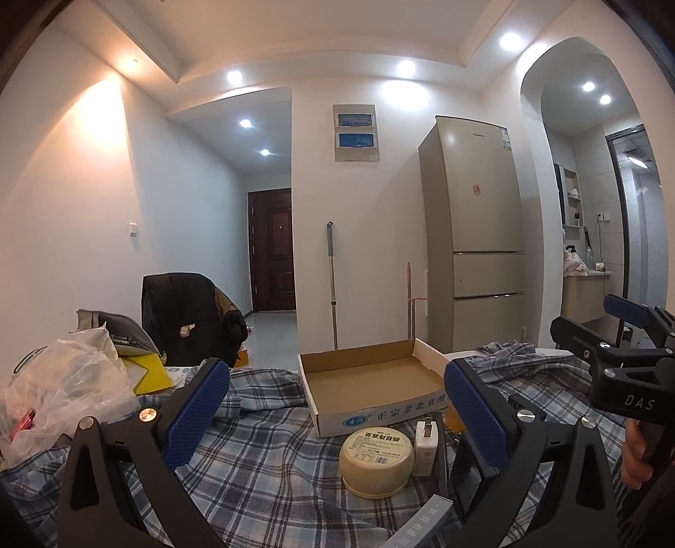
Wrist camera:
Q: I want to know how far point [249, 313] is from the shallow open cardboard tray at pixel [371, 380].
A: I get 4158 mm.
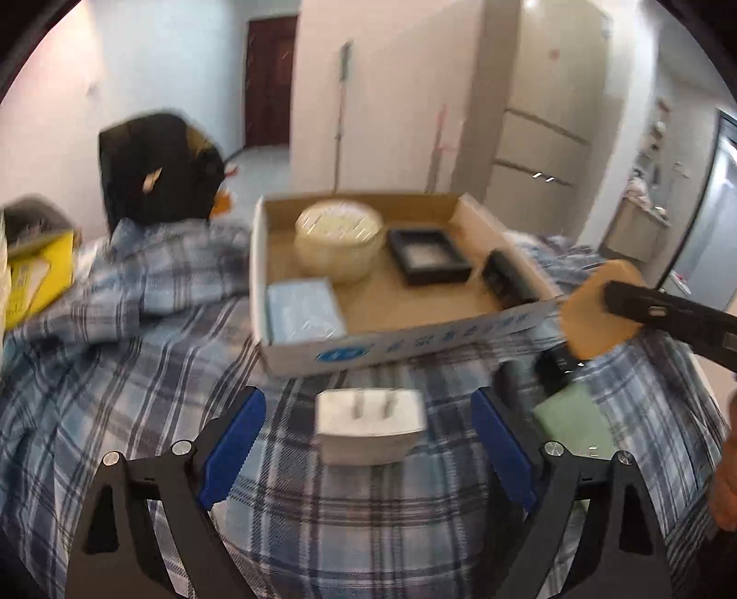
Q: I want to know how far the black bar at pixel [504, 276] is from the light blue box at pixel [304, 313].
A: I get 175 mm.
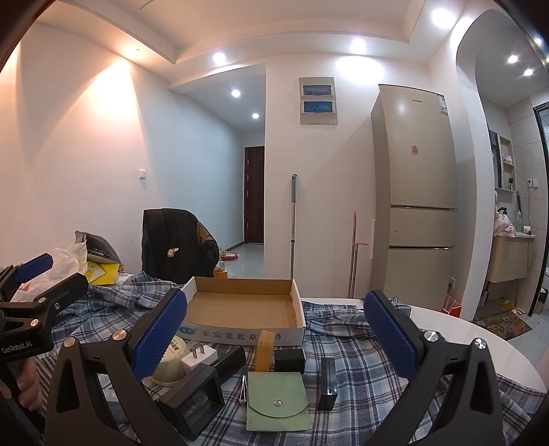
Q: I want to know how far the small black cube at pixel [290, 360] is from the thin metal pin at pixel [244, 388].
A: I get 72 mm.
